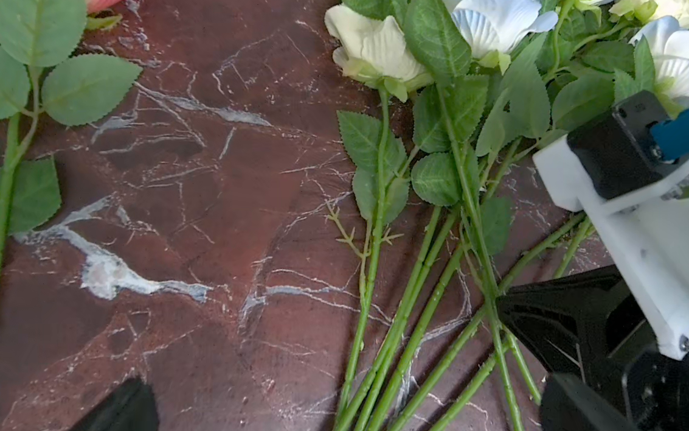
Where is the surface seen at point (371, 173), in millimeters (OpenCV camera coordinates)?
(19, -28, 279)

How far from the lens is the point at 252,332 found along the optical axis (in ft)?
0.816

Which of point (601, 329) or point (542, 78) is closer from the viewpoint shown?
point (601, 329)

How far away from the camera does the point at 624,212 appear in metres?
0.172

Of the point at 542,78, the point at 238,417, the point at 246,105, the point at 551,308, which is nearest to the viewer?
the point at 551,308

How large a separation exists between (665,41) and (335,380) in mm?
356

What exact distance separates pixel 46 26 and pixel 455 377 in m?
0.307

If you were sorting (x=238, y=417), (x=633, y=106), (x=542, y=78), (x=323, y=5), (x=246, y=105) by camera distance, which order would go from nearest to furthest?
(x=633, y=106) < (x=238, y=417) < (x=246, y=105) < (x=323, y=5) < (x=542, y=78)

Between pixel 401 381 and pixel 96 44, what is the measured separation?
27.2 cm

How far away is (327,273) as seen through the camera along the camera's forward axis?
26.6 cm

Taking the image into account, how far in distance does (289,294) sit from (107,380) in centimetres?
10.1

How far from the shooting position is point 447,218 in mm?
288

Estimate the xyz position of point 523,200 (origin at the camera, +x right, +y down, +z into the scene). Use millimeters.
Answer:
(140, -12, 318)

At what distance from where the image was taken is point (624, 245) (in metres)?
0.170

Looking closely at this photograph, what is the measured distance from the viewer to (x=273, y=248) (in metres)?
0.258

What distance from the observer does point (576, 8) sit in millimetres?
334

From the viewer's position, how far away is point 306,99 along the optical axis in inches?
10.89

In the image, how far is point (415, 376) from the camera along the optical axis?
0.275m

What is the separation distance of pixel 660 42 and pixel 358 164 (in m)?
0.274

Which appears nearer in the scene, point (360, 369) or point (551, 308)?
point (551, 308)

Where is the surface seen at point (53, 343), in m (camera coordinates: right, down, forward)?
(-0.149, 0.060, 0.220)
